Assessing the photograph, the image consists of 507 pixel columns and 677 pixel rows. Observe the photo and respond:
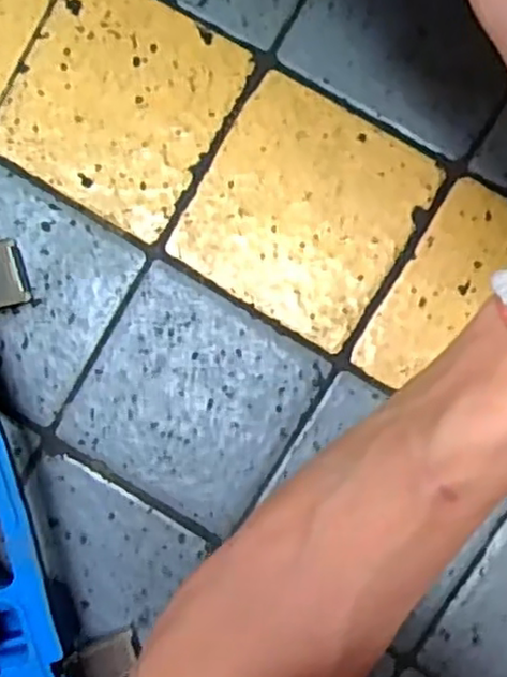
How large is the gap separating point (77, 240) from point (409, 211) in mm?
238

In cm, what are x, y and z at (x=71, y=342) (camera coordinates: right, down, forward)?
(-13.7, 0.6, 55.3)

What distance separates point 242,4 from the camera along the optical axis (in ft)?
1.821

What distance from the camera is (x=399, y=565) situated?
28.2cm

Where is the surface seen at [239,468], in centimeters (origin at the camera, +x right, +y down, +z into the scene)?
(-1.1, 9.8, 54.1)

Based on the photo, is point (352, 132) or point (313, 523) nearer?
point (313, 523)

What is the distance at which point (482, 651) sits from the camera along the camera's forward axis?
52.4cm

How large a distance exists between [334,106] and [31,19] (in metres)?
0.227

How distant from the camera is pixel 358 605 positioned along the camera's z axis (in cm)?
28.3

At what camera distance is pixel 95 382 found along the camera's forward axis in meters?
0.551

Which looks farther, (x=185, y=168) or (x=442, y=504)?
(x=185, y=168)

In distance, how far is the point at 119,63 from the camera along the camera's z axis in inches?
21.92

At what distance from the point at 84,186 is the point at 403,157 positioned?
8.96 inches

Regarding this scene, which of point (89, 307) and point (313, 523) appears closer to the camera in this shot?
point (313, 523)

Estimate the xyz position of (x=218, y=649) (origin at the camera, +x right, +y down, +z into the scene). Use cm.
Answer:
(-1.4, 12.5, 28.3)

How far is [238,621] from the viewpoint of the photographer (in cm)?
28.5

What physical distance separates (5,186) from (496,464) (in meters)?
0.419

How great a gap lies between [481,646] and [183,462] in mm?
253

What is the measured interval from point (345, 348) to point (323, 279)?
51mm

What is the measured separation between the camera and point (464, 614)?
20.71 inches

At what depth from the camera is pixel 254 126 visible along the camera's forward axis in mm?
553
